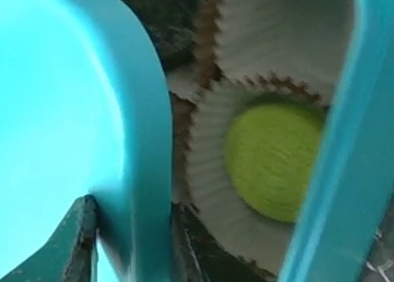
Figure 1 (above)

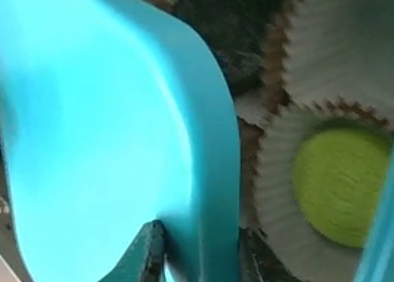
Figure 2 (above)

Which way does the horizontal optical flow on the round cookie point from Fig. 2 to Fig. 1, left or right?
left
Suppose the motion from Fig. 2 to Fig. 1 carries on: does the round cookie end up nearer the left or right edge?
left
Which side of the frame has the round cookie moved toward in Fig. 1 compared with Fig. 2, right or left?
left
